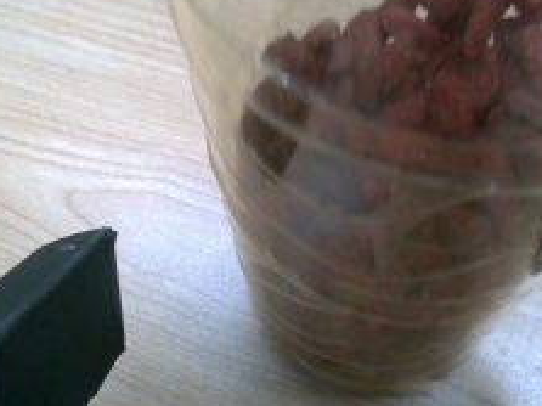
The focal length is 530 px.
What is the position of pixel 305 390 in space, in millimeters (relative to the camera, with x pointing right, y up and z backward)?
(8, -42, -118)

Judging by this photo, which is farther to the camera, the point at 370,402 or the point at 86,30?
the point at 86,30

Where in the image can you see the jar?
(411, 154)

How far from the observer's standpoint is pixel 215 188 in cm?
14.7

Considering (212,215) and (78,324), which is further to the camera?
(212,215)

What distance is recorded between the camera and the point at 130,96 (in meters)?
0.167

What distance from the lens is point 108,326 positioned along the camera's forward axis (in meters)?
0.086

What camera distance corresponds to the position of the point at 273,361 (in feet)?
0.400

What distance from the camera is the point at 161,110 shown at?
0.163 metres

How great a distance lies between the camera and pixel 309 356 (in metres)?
0.112

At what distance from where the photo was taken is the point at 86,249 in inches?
3.19

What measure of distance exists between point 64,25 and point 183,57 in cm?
4.5

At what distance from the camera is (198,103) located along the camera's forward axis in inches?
5.96

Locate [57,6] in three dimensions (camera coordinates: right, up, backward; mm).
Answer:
(-74, 69, -190)

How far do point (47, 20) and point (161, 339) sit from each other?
123 mm

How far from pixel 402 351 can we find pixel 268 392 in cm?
3.7

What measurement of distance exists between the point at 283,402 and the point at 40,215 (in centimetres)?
8.2

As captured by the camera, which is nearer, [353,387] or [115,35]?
[353,387]
